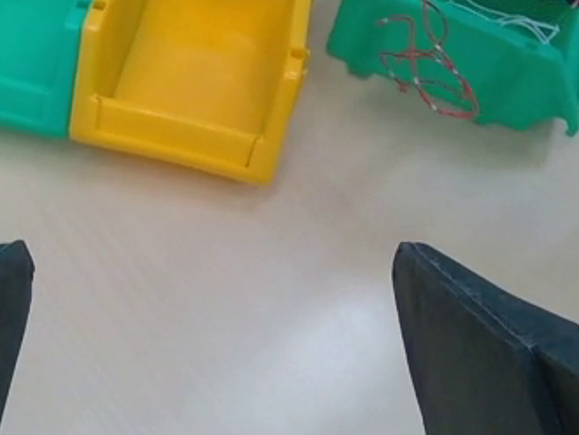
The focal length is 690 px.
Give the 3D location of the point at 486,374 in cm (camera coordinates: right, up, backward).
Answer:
(2.8, -2.2, -10.1)

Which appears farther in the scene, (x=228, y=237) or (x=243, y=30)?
(x=243, y=30)

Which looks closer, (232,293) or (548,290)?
(232,293)

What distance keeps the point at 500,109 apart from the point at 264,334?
0.22 metres

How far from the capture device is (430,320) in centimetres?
12.9

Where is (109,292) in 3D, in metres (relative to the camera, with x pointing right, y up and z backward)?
(-0.101, -0.042, -0.380)

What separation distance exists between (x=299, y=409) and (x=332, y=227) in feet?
0.36

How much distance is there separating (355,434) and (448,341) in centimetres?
26.9

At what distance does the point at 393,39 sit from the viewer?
1.447 feet

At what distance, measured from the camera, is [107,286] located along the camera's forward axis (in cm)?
38.0

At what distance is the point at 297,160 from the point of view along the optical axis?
439 millimetres

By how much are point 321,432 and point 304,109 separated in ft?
0.67

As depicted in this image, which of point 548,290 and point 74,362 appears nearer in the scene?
point 74,362

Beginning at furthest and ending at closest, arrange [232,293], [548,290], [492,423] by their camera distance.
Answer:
[548,290] → [232,293] → [492,423]

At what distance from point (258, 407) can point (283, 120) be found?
155mm

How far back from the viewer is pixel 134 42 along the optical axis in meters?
0.45

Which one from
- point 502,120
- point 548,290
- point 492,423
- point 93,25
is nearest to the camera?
point 492,423

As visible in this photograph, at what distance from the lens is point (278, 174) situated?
43.1 centimetres

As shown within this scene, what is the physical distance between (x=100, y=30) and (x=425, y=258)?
0.923ft

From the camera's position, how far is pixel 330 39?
46.5 cm

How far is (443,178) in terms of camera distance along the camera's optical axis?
0.45 metres

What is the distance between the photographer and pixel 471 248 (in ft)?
1.42

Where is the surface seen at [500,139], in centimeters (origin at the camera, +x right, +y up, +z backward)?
(14.2, 5.3, -47.3)
